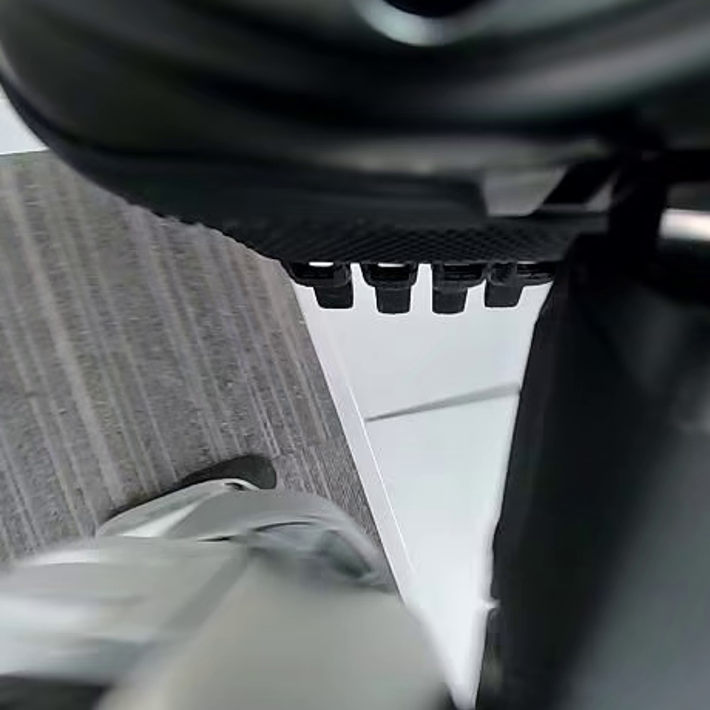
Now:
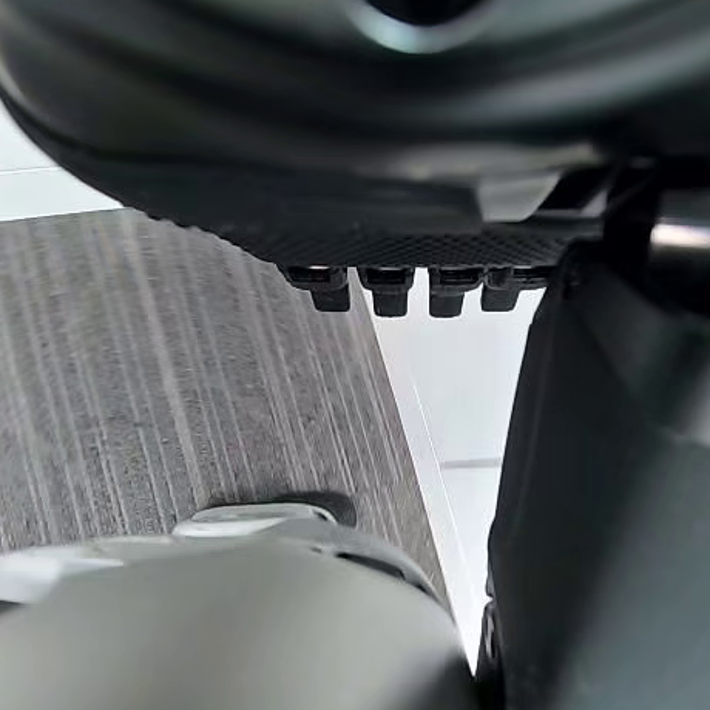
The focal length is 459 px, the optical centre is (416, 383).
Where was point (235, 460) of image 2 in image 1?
[144, 428]
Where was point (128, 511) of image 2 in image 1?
[27, 488]
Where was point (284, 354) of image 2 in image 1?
[194, 313]
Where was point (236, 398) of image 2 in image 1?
[142, 363]
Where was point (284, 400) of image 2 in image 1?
[197, 363]
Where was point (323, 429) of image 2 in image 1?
[241, 391]
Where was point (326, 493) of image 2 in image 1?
[248, 456]
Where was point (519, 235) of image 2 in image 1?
on the gripper
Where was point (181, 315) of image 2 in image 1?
[72, 274]
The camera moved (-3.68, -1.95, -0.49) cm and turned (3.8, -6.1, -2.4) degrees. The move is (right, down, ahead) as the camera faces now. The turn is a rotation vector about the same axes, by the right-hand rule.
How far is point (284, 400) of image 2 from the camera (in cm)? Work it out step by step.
Same point in image 1: (197, 363)
Lens distortion: small
Without the rotation = (197, 363) rotated by (-3.8, 6.1, 2.4) degrees = (255, 386)
Disparity in x = 255 - 284 = -29 px
Pixels from centre = 255 - 416 = -161 px
Depth = (focal length * move right - pixels from centre * move ahead) / disparity = (459 * (-3.68) - (-161) * (-0.49)) / (-29) = (-1689.12 - 78.89) / (-29) = -1768.01 / (-29) = 61.0 cm
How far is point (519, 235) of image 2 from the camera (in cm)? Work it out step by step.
Same point in image 1: it moves with the camera, so can't triangulate
Depth: about 6.3 cm
